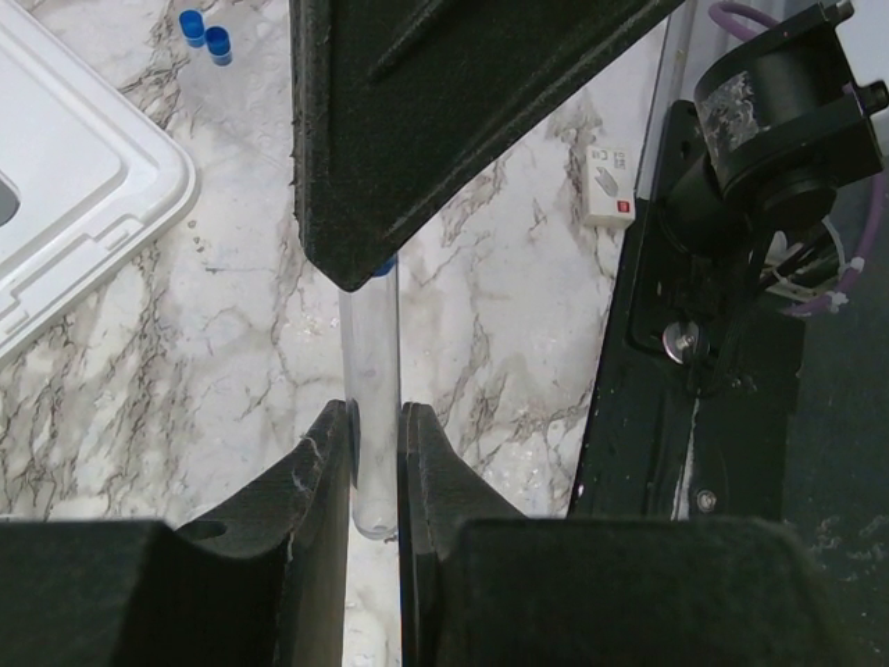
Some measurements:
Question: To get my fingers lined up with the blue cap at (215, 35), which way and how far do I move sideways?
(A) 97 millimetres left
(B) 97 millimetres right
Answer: A

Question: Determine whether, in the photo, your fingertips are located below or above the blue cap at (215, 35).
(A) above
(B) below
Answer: B

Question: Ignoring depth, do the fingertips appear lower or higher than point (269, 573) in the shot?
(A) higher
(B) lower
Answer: A

